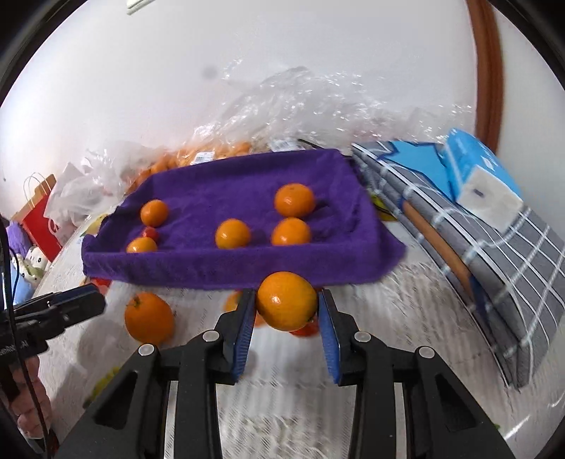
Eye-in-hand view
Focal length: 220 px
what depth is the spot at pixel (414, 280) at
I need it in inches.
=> 6.4 inches
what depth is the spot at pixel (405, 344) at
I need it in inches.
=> 4.9 inches
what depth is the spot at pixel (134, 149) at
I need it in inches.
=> 12.9 inches
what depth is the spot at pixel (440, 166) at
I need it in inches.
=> 9.6 inches
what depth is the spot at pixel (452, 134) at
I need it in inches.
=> 9.0 inches
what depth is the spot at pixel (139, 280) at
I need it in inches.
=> 7.3 inches
